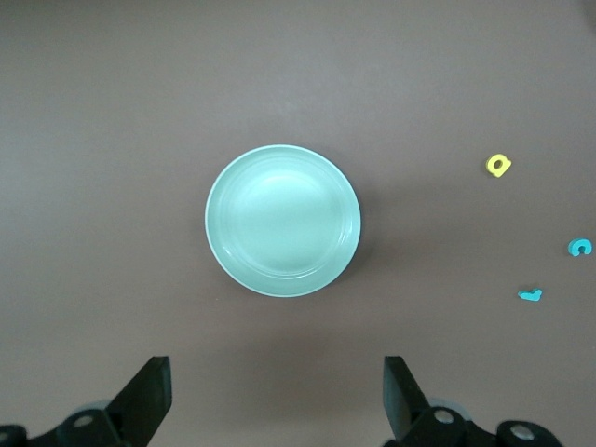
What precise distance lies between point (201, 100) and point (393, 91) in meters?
0.240

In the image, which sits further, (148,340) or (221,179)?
(148,340)

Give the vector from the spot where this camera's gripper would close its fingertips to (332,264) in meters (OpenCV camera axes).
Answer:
(0.052, -0.013, 0.310)

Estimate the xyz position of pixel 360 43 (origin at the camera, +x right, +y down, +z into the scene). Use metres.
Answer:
(0.072, -0.222, 0.432)

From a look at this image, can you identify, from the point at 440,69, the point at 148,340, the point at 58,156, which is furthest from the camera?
the point at 148,340

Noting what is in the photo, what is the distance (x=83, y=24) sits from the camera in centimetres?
44.6

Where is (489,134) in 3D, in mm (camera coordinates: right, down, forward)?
(234, -116, 446)

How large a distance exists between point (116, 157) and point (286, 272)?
0.274 meters

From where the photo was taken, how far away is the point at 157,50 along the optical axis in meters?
0.447

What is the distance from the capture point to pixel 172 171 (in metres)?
0.478

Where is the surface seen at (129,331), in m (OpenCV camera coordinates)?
(-0.254, 0.155, 0.533)

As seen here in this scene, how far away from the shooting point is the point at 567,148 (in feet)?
1.456

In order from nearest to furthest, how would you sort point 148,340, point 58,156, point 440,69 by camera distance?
point 440,69 → point 58,156 → point 148,340

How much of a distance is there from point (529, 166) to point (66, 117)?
60.1 cm

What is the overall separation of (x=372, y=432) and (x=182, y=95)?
55.3 centimetres

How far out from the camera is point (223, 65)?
0.447 meters

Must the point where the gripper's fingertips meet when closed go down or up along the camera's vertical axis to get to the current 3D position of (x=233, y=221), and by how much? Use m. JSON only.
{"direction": "up", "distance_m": 0.071}

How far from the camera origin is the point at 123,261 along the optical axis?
510 millimetres

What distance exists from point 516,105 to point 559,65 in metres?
0.063

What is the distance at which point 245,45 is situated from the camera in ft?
1.445

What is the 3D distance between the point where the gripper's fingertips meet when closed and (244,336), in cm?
37.9

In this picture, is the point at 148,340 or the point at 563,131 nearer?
the point at 563,131

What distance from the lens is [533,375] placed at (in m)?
0.512

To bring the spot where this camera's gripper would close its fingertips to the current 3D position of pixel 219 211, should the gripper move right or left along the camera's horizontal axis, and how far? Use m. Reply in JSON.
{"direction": "left", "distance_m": 0.096}

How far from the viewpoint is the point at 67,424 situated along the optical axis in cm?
10.2

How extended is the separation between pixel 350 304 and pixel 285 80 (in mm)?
309

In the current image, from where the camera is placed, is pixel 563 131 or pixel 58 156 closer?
pixel 563 131
